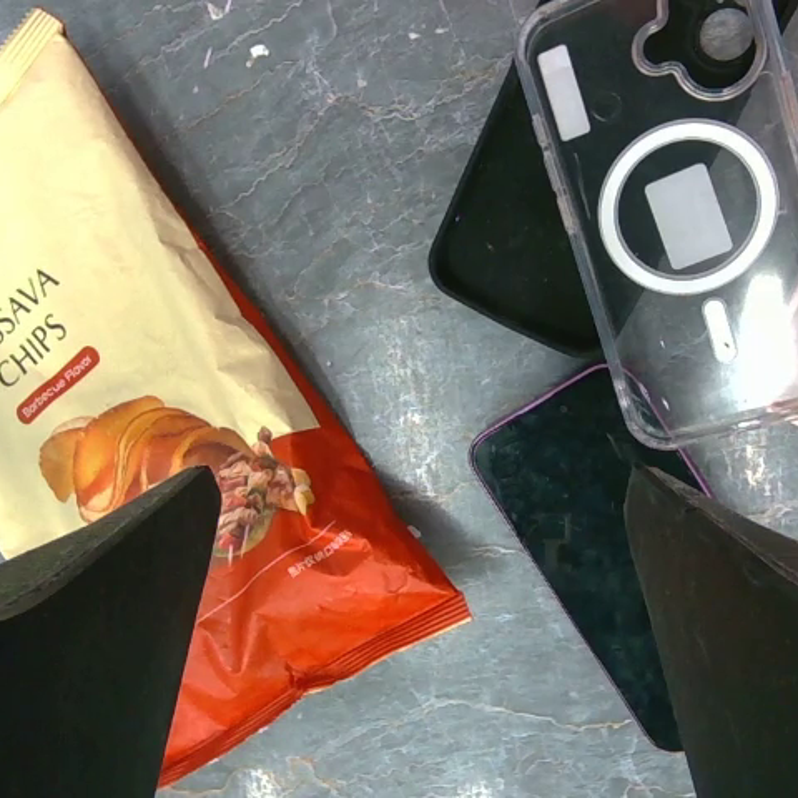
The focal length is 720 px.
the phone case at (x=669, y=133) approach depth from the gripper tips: 5.2 inches.
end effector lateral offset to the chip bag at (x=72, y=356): Left 5.8 inches.
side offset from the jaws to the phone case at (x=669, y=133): Right 3.2 inches.
